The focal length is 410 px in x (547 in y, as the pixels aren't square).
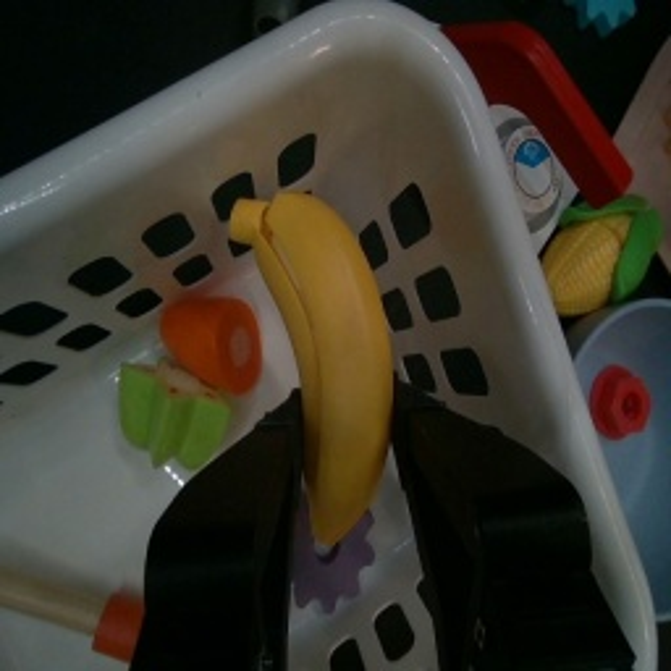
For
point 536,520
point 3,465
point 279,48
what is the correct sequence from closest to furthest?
point 536,520
point 279,48
point 3,465

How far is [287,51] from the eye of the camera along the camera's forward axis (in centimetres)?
10.9

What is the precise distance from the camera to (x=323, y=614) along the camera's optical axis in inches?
8.74

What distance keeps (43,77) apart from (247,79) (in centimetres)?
16.3

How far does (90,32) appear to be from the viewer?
0.207m

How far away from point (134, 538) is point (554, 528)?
0.677 ft

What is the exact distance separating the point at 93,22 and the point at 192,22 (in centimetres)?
4.9

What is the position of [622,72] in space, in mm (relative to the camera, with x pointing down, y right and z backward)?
(-127, 180, -257)

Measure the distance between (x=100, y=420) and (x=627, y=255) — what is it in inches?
11.39

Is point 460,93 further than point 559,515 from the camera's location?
Yes

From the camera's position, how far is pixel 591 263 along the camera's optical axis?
22.7 centimetres

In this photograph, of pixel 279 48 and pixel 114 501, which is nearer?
pixel 279 48

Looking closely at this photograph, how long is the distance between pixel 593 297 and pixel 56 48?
30.2 cm

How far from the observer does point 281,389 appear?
221mm

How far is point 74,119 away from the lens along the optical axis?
8.12 inches

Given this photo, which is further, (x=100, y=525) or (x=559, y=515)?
(x=100, y=525)

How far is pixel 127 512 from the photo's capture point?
21.0 centimetres

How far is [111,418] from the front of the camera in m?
0.207

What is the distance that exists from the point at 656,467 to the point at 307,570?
0.229m

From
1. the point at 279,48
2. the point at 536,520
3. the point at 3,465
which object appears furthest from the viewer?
the point at 3,465

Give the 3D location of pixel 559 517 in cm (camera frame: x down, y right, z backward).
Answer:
(2.4, 3.9, -7.1)

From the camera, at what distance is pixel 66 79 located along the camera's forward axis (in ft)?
0.675

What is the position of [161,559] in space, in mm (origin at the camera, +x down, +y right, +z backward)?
(28, -30, -70)
